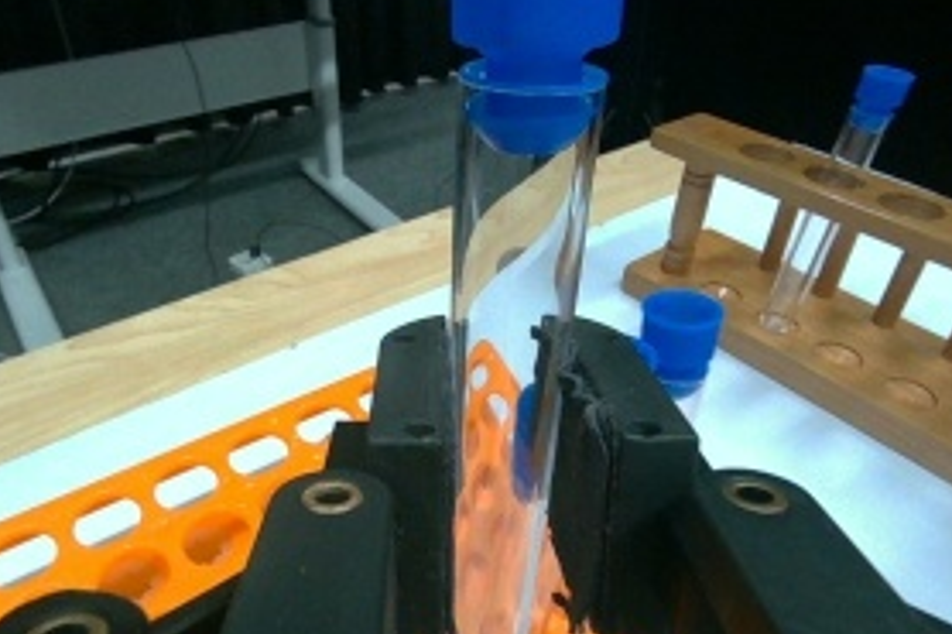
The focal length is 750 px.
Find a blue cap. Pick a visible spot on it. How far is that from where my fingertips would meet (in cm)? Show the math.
Where the fingertips would meet: pixel (491, 406), depth ≈ 11.4 cm
Blue cap: pixel (683, 313), depth ≈ 15.3 cm
Ahead = object depth − fingertip depth = 15.3 − 11.4 = 3.9 cm
Right of the fingertips ≈ 4.3 cm
Down from the fingertips ≈ -1.7 cm
Total distance = √(ahead² + right² + down²) = √(3.9² + 4.3² + (-1.7)²) = 6.0 cm
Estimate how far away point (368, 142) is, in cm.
210.0
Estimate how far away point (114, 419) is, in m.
0.303
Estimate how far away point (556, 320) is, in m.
0.072
